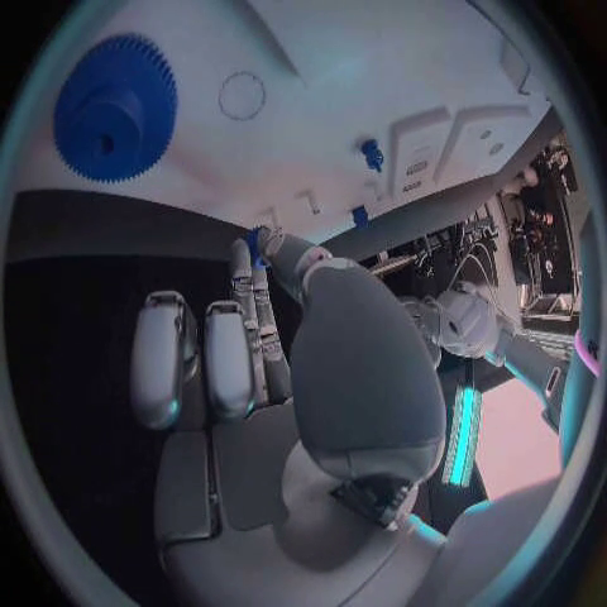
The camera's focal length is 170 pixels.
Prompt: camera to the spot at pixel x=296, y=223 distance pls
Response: 21.1 centimetres

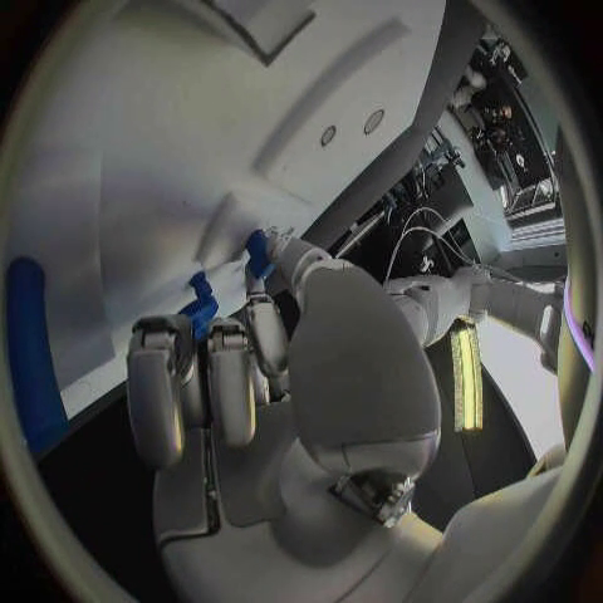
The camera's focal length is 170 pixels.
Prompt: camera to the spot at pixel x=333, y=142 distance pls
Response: 9.6 centimetres

